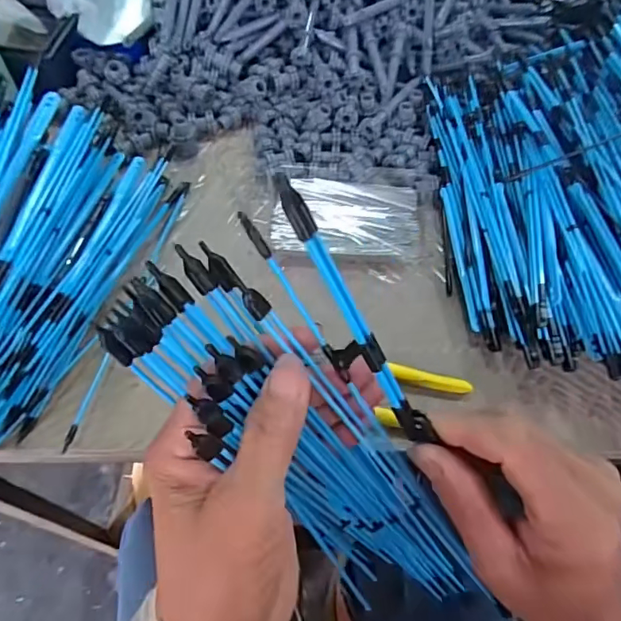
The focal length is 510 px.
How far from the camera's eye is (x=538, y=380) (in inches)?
15.09

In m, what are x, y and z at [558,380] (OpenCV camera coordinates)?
(0.187, 0.053, 0.382)

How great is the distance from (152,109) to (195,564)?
46.4cm

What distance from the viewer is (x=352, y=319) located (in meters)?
0.189

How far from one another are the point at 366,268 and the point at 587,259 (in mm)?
169

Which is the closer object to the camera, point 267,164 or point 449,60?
point 267,164

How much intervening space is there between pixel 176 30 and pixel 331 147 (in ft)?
0.686

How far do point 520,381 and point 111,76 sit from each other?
1.605 feet

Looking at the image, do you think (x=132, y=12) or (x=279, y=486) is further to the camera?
(x=132, y=12)

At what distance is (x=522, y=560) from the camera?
0.660 ft

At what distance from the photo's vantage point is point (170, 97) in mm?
526

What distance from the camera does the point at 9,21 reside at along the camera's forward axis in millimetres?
479

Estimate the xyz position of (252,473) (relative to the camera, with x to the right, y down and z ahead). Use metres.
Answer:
(-0.020, 0.058, 0.180)

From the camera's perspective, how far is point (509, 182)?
424 millimetres

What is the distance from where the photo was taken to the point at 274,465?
183 millimetres

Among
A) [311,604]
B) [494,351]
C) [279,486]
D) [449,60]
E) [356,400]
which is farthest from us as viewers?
[311,604]

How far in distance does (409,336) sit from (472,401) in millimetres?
69

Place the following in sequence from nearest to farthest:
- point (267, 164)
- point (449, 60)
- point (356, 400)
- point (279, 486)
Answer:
1. point (279, 486)
2. point (356, 400)
3. point (267, 164)
4. point (449, 60)

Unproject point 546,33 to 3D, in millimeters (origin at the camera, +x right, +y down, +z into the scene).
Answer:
(259, -303, 555)

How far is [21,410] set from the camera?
0.345 m

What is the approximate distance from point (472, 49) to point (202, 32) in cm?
28.4

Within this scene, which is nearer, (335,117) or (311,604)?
(335,117)

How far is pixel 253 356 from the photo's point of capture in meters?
0.198
